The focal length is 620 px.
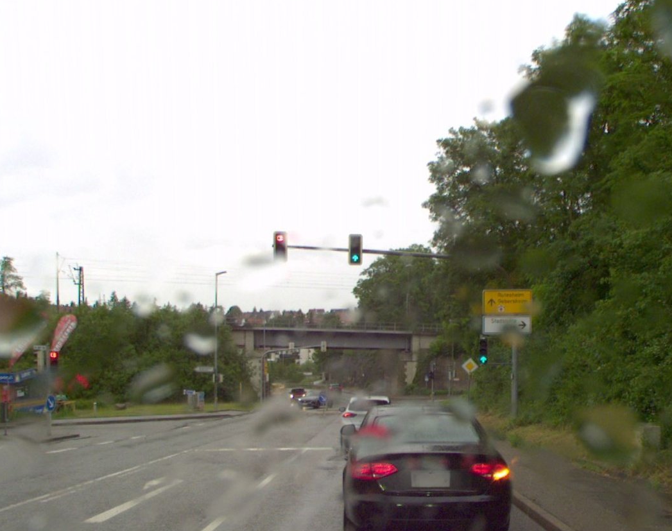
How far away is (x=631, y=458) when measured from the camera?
32.8 ft

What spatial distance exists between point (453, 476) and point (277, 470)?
6670 millimetres

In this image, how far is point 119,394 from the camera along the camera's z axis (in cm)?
5812

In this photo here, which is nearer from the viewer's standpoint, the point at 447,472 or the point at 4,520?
the point at 447,472

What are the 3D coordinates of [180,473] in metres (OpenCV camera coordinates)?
(-3.01, 3.97, 11.68)

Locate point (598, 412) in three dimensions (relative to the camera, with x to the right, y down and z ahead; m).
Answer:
(6.27, 3.43, 14.14)

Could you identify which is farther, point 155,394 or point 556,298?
point 155,394

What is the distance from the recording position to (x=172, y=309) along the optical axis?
7245 cm

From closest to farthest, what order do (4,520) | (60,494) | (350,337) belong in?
1. (4,520)
2. (60,494)
3. (350,337)

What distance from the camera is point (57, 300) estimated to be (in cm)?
7264

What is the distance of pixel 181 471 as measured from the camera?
12134mm

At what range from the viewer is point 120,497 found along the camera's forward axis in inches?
355

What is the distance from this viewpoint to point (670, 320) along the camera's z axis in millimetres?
10441

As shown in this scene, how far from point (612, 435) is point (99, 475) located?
35.0 ft

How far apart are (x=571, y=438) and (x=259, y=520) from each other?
9.76 m

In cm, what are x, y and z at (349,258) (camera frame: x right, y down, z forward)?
(47, -13, 2067)

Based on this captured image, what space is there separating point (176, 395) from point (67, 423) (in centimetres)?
2899

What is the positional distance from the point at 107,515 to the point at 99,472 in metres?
4.99

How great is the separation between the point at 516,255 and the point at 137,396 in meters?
41.4

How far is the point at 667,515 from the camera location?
21.9ft

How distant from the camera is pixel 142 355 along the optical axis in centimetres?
6494

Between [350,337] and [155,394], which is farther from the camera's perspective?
[350,337]

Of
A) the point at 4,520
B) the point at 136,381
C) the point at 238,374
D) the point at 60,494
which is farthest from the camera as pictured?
the point at 238,374
